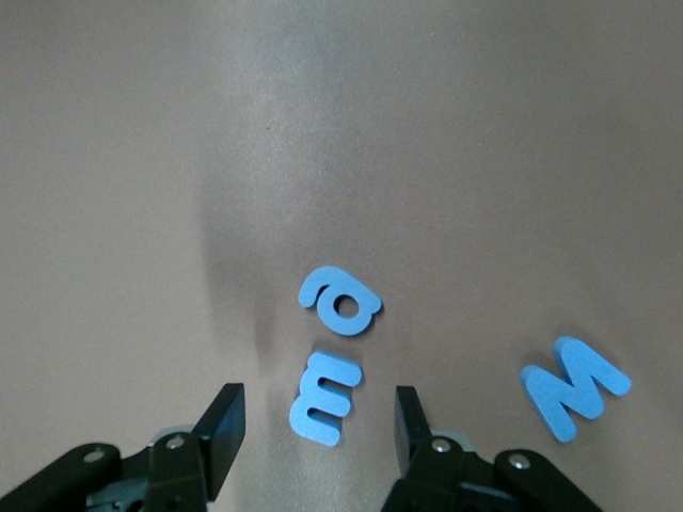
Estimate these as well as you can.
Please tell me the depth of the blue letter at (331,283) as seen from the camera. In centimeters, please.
about 17.8 centimeters
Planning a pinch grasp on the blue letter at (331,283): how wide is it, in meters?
about 0.023 meters
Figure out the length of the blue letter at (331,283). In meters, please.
about 0.033 meters
